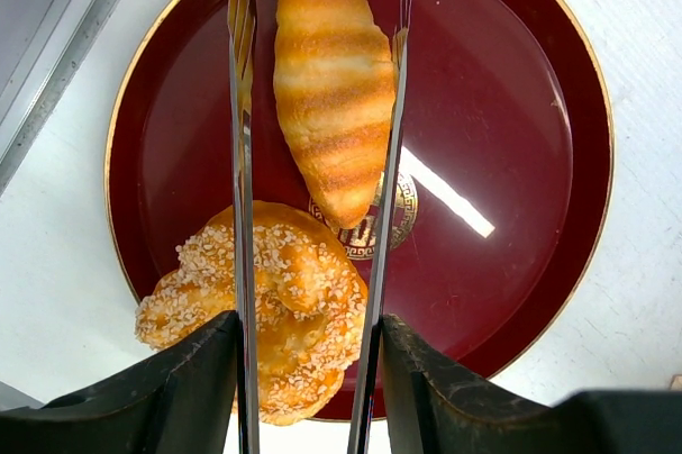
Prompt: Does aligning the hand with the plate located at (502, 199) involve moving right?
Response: yes

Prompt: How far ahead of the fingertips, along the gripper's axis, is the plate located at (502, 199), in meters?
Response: 0.138 meters

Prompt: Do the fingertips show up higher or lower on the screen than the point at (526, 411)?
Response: higher

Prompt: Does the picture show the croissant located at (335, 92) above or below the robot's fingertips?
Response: above

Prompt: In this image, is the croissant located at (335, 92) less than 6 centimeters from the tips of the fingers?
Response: no

